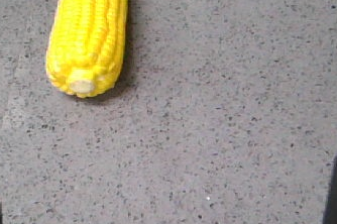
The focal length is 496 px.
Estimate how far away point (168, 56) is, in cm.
36.2
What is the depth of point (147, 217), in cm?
28.4
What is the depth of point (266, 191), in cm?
29.0
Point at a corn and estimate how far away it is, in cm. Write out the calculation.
Location: (91, 12)
Opposite edges: (57, 2), (129, 14)
Span in the image = sqrt((129 - 57)^2 + (14 - 2)^2) = 73 px
Real span ≈ 5.1 cm
Depth = focal length * real span / span in the image = 496 * 5.1 / 73 = 34.7 cm
